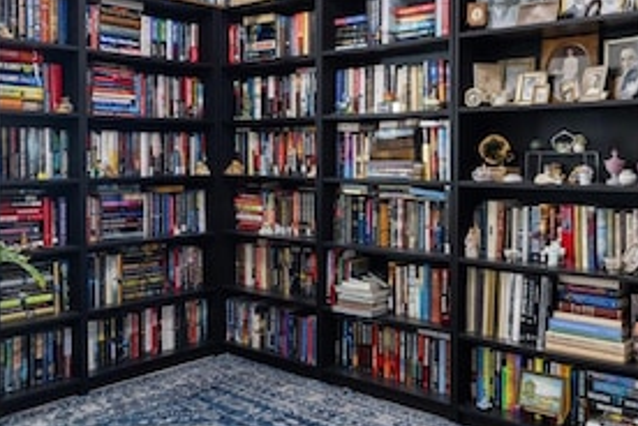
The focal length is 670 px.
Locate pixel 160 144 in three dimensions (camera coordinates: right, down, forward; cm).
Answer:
(-88, -40, 386)

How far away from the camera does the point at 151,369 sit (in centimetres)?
386

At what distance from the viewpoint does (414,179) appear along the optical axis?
3.14m

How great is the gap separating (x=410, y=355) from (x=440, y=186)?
86cm

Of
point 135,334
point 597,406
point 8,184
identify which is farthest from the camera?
point 135,334

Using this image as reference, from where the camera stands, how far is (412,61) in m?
3.30

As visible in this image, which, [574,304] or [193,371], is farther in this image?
[193,371]

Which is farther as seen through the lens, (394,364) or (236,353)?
(236,353)

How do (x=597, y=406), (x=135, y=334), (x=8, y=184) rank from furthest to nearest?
(x=135, y=334) → (x=8, y=184) → (x=597, y=406)

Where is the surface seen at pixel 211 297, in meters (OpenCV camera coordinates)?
(-0.62, 0.49, 4.15)

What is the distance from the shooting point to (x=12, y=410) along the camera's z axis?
3352 mm

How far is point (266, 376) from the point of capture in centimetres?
375

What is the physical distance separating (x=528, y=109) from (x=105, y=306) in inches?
93.5

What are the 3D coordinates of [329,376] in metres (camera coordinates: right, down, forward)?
(0.07, 0.83, 3.57)

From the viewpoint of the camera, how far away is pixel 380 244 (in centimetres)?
336

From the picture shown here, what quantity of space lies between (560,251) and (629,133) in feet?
1.89

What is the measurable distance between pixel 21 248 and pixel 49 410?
2.53 feet

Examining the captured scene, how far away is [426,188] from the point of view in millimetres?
3170

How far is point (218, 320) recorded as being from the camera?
4.17 meters

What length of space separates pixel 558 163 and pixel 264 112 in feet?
5.69

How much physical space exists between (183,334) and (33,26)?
1.88 metres

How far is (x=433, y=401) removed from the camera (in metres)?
3.14

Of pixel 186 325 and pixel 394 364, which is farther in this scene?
pixel 186 325
